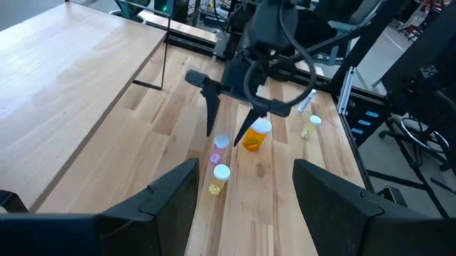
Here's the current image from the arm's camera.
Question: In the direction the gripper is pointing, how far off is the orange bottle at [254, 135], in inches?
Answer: Looks like 13.8 inches.

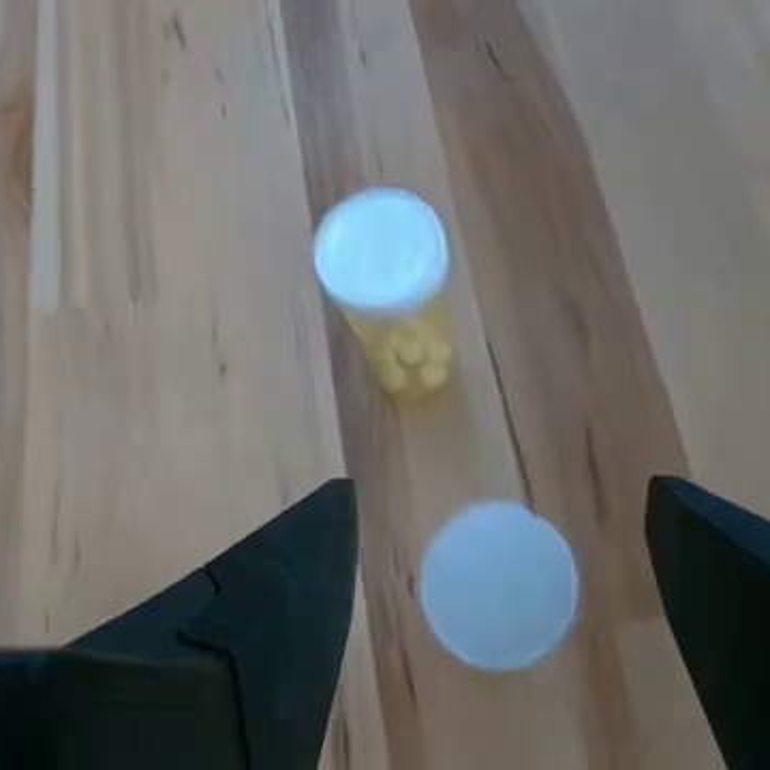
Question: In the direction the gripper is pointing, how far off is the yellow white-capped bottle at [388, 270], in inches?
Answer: Looks like 1.5 inches.

